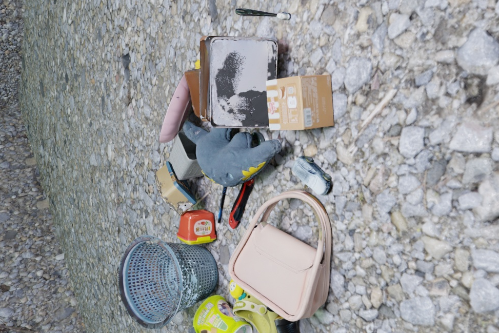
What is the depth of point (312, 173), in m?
0.871
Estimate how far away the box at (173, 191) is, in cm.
127.3
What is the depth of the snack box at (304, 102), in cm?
85.4
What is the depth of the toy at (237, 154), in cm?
104.7
